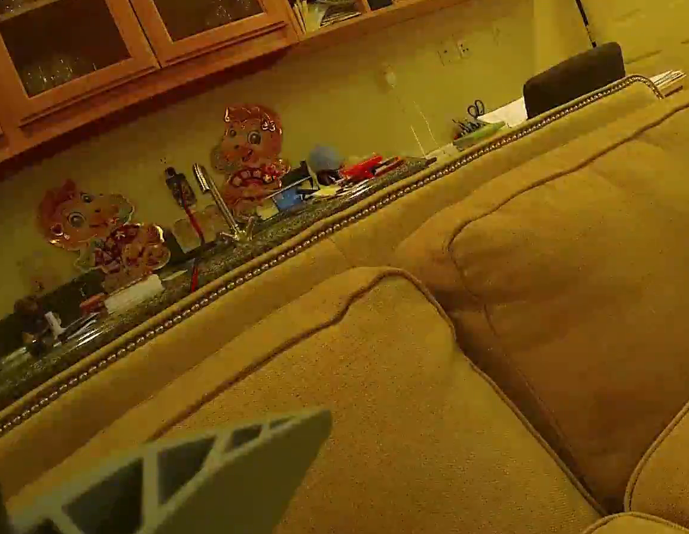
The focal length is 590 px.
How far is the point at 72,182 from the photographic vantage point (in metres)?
1.932

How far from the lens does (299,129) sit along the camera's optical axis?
7.138ft

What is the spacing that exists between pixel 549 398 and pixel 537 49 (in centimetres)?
241.0

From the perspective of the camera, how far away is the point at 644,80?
38.03 inches

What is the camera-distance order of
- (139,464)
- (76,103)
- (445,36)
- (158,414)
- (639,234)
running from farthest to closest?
(445,36)
(76,103)
(639,234)
(158,414)
(139,464)

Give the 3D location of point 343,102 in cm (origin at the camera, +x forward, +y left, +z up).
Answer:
(222.5, 2.2, 61.5)

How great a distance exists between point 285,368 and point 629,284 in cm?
35.2

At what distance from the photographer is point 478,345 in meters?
0.576

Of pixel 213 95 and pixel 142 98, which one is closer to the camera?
pixel 142 98

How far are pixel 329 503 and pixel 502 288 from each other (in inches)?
10.34

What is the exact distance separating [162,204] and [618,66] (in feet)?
4.956

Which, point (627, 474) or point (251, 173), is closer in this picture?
point (627, 474)

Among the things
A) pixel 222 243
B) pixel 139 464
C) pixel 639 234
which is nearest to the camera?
pixel 139 464

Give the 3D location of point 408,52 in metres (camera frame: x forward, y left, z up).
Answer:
(2.313, -0.227, 0.858)

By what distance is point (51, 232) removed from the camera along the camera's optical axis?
191.6 centimetres

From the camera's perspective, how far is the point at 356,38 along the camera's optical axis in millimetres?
2232

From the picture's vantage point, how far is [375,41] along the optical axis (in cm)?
226.0

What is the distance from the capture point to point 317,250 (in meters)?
0.728

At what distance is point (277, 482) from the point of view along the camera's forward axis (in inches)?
4.08

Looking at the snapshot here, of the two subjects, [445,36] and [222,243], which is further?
[445,36]

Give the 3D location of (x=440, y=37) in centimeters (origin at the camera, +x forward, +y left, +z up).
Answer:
(236.0, -36.5, 95.4)

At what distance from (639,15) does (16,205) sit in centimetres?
263.9

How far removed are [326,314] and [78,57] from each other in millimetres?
1511
